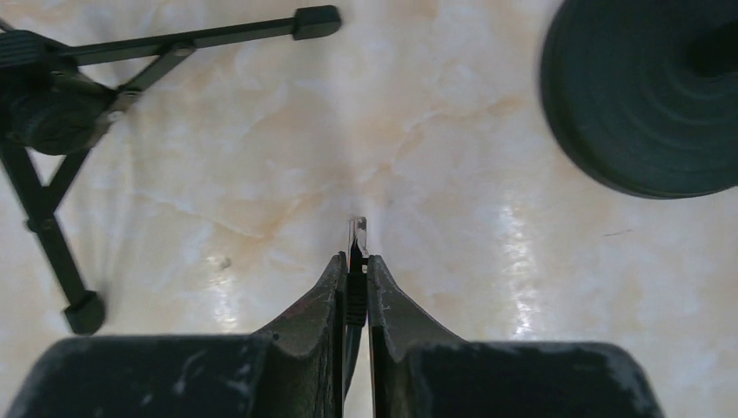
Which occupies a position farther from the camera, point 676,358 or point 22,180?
point 676,358

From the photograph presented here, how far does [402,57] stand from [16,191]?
0.163m

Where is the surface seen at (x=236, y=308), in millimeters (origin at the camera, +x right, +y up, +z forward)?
(-67, -49, 188)

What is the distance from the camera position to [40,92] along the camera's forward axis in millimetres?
121

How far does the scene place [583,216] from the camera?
17.1 centimetres

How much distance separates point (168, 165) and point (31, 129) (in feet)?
0.225

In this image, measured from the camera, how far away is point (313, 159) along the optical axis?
0.178 metres

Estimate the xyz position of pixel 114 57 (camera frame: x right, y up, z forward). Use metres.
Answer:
(-0.092, 0.055, 0.134)

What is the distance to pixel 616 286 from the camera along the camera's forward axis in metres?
0.172

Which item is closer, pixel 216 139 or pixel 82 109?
pixel 82 109

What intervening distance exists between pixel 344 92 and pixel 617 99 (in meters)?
0.115

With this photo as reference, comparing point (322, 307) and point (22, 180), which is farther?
point (22, 180)

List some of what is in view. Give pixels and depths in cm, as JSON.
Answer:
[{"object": "pale marble-patterned table", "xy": [261, 173], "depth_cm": 18.1}, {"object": "black tripod-legged microphone stand", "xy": [53, 131], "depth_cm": 12.2}]

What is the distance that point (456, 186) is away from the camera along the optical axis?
17.4 cm

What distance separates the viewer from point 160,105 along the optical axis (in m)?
0.182

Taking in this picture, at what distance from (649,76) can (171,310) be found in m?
0.241

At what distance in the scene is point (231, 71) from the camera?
17.8 centimetres

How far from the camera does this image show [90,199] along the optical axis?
0.189 meters
